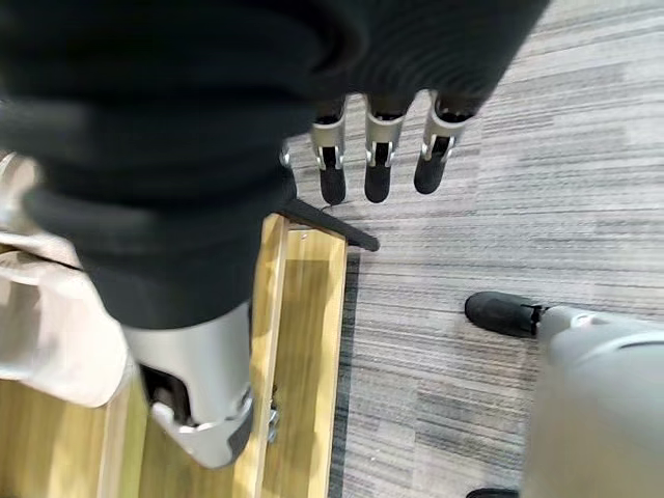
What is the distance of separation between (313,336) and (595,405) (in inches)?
17.72

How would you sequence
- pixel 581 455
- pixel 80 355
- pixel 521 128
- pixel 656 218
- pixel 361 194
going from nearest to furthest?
pixel 581 455 < pixel 80 355 < pixel 656 218 < pixel 521 128 < pixel 361 194

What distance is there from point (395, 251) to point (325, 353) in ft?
0.79

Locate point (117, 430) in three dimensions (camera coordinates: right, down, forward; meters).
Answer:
(-0.160, 0.134, 0.265)

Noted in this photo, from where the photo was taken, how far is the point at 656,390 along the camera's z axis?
13.4 centimetres

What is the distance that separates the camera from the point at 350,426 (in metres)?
0.64

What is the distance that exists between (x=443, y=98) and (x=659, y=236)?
1.931ft

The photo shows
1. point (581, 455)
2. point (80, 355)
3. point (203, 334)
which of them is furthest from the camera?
point (80, 355)

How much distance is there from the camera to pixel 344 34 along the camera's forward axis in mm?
51

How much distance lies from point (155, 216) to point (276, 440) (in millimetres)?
626

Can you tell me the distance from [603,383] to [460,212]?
0.47 m

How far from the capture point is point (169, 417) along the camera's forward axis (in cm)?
7.3

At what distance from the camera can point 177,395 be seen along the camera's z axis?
0.222 feet

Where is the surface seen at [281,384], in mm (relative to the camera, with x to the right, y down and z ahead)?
(-62, 217, 593)

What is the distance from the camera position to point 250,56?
4.4cm

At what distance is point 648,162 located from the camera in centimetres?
48.0

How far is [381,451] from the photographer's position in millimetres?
609

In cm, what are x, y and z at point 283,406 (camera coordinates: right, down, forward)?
(-5.8, 25.3, 58.6)

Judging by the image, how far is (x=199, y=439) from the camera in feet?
0.26

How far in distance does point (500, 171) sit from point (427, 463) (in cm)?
52.4

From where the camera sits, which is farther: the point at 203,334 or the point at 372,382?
the point at 372,382

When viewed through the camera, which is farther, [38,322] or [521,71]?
[521,71]
